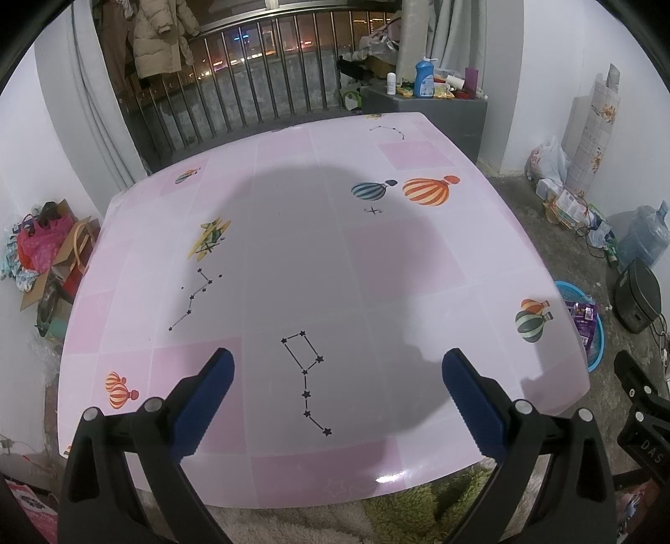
point (479, 186) to the pink table near (293, 260) dist	26.5 cm.
the pink table near (293, 260) camera range	24.2 cm.
point (291, 342) vs point (331, 440) nearer camera	Point (331, 440).
point (354, 77) distance to camera	141.4 cm.
point (244, 438) depth from viewpoint	15.0 cm.
Euclidean point (244, 438)–point (331, 440)	6.1 cm.
point (479, 186) camera depth	29.6 cm.
